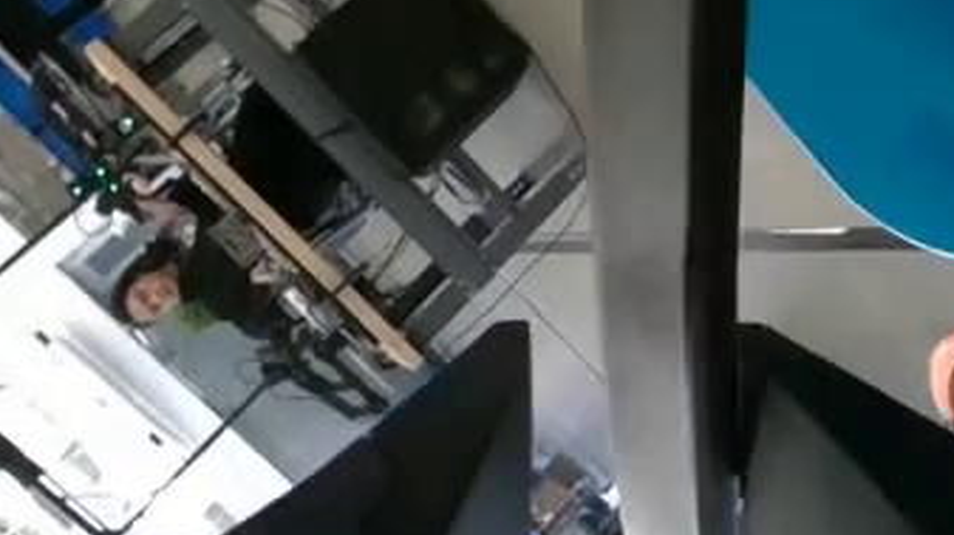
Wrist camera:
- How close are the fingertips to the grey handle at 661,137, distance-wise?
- 38 mm
